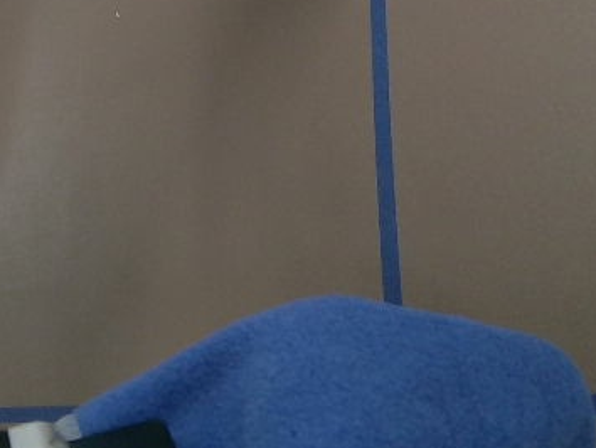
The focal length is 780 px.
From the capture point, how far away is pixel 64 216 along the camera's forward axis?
54.0 cm

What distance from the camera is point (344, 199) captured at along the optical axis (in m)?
0.47

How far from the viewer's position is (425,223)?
1.461 feet

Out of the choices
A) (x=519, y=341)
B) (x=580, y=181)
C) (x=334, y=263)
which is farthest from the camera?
(x=334, y=263)

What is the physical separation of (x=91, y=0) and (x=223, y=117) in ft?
0.60

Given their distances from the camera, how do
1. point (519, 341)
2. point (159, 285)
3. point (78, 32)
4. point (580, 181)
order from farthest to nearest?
point (78, 32)
point (159, 285)
point (580, 181)
point (519, 341)

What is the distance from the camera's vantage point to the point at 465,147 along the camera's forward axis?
1.491 feet

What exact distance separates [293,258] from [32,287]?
0.629 ft

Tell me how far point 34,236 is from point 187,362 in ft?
1.25

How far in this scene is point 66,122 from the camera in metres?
0.57

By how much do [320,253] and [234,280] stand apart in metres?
0.06

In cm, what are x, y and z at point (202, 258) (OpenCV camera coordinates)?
(-6.0, 2.2, 48.7)

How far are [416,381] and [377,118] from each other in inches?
12.15

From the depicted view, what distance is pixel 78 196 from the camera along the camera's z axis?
0.54 metres

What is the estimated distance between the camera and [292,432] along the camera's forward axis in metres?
0.18

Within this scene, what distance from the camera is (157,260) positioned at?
498mm

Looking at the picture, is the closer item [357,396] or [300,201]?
[357,396]

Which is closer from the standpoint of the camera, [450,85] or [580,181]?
[580,181]

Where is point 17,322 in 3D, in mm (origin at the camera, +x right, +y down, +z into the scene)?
(-192, 68, 519)

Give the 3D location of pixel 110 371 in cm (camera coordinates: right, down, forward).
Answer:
(-11.7, 9.2, 48.0)

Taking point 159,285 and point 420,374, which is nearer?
point 420,374

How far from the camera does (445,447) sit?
0.600 ft

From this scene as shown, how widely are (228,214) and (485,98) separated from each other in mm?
169
